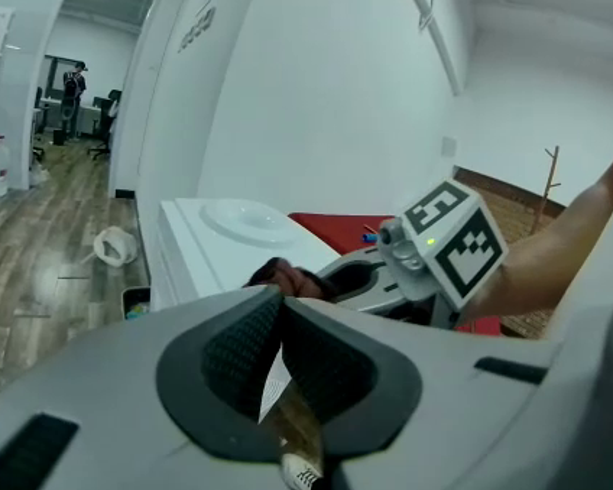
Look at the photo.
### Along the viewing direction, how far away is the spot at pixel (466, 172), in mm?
2102 mm

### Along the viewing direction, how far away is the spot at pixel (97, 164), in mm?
2297 mm

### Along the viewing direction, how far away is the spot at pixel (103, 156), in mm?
2629 mm

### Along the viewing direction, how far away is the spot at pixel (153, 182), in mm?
1050 mm

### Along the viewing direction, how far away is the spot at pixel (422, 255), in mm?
149 mm

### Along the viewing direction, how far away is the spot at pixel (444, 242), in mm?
146 mm

